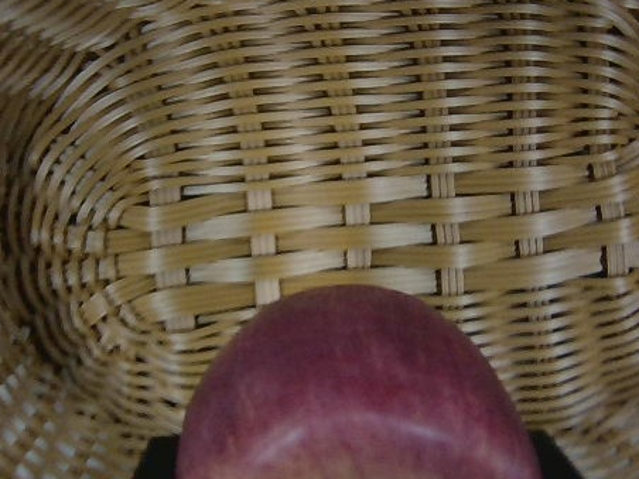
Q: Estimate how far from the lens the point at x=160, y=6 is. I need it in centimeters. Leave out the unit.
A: 20.3
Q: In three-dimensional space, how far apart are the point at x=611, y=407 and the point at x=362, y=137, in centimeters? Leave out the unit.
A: 14.1
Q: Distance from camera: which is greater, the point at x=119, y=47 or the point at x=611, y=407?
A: point at x=611, y=407
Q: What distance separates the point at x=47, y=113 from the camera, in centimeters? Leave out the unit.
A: 21.6
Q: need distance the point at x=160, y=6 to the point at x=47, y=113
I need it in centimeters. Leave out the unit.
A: 5.3
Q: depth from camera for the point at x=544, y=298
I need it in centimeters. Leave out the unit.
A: 24.1
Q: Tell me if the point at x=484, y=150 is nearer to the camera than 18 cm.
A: No
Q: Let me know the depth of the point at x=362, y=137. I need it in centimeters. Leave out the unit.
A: 22.3
